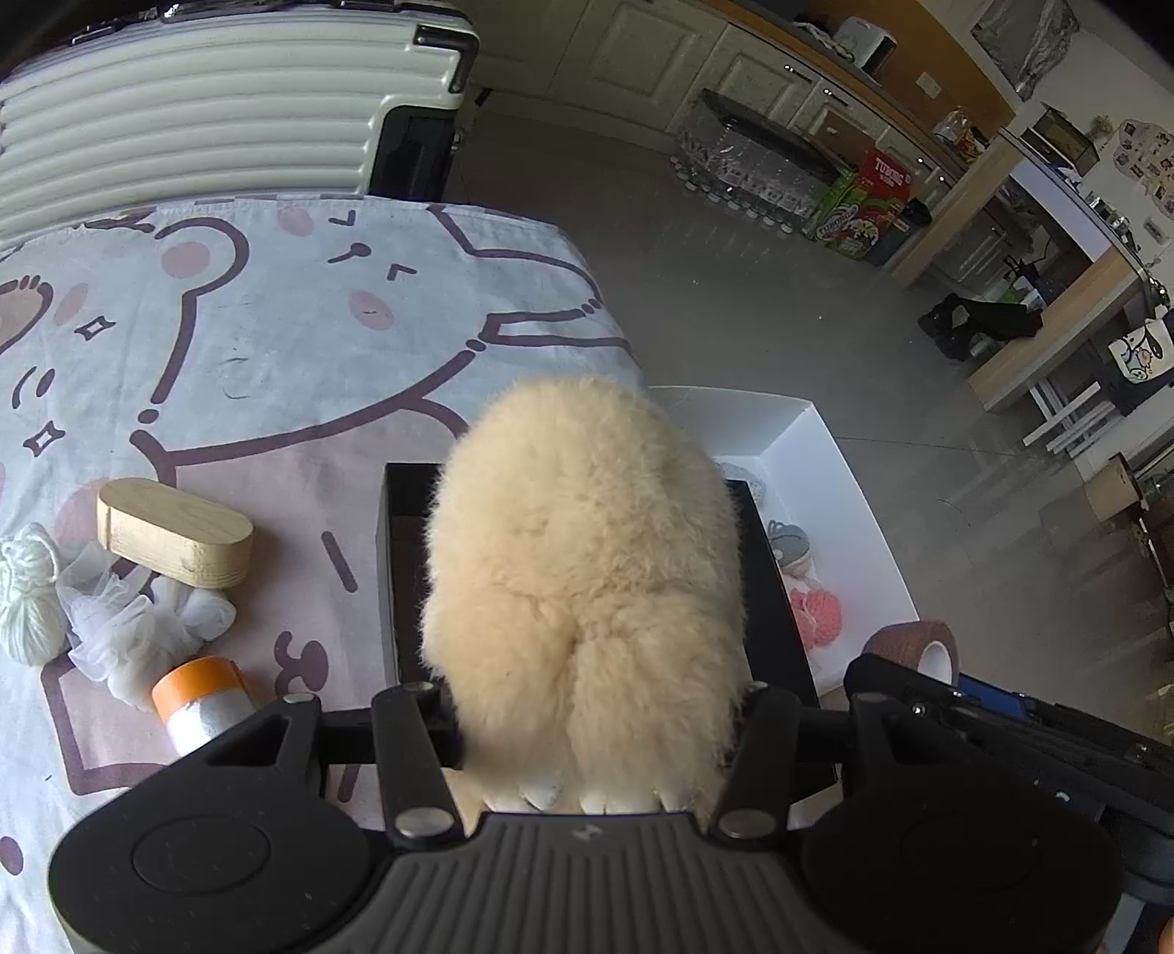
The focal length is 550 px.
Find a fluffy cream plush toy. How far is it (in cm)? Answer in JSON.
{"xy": [585, 604], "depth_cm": 10.0}
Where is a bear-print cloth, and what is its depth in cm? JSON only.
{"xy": [238, 352], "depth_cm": 29.1}
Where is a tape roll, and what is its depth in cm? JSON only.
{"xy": [927, 647], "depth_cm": 16.3}
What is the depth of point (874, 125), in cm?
117.3
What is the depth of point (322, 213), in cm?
37.0
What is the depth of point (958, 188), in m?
1.201
